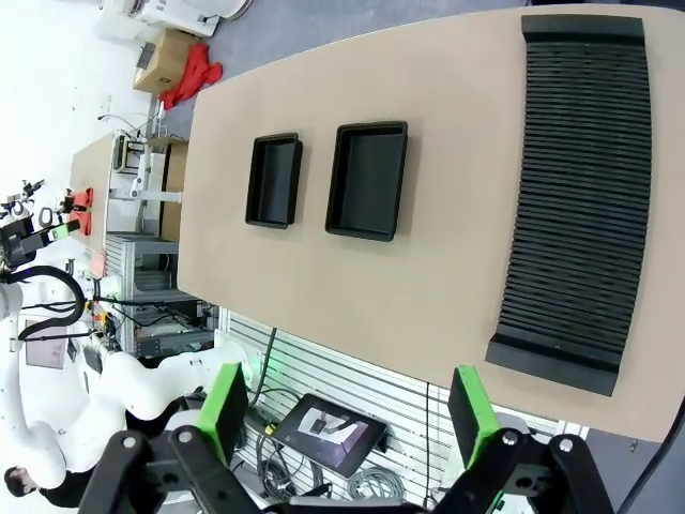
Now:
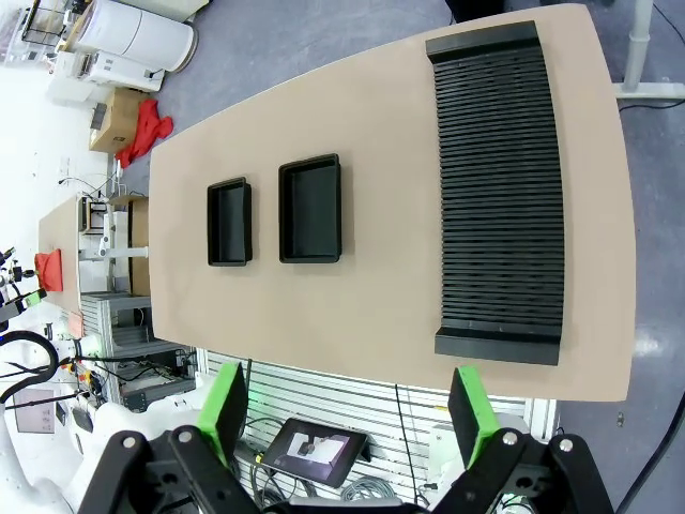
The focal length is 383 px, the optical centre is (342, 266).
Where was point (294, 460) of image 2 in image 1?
[306, 438]
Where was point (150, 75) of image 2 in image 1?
[204, 19]
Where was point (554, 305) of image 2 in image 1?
[619, 331]
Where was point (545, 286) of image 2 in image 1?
[613, 308]
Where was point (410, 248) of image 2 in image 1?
[474, 240]
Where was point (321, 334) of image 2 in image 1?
[359, 316]
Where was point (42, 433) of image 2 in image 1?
[50, 367]
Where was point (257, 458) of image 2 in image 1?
[267, 430]
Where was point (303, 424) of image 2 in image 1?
[321, 403]
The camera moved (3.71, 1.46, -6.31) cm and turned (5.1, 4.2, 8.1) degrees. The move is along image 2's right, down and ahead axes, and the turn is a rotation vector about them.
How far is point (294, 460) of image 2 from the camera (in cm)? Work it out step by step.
Same point in image 1: (306, 438)
Lens distortion: too large to triangulate
Depth ≈ 81.5 cm
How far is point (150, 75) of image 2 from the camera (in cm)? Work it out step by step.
Same point in image 1: (204, 19)
Lens distortion: too large to triangulate
Depth ≈ 252.7 cm
